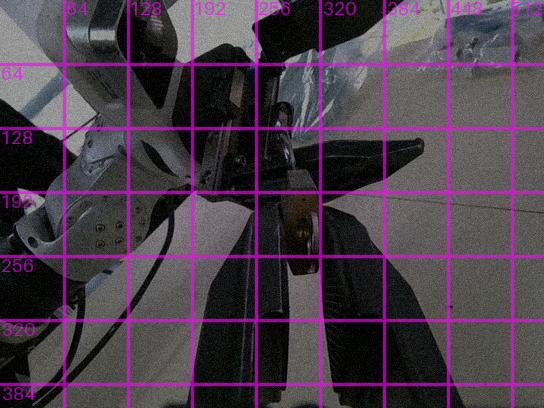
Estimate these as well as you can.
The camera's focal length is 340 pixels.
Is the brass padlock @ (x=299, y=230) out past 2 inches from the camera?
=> Yes.
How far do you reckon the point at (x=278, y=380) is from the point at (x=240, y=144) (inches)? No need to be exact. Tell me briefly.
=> Somewhere around 4 inches.
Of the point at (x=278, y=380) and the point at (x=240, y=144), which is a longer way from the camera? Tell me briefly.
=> My answer is the point at (x=240, y=144).
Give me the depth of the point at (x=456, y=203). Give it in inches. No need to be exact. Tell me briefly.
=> Around 10 inches.
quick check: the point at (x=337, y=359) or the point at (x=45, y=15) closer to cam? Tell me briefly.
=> Closer: the point at (x=337, y=359)
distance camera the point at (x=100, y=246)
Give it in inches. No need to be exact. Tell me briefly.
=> It's about 8 inches away.
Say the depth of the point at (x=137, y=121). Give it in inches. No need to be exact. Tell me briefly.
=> The depth is 5 inches.
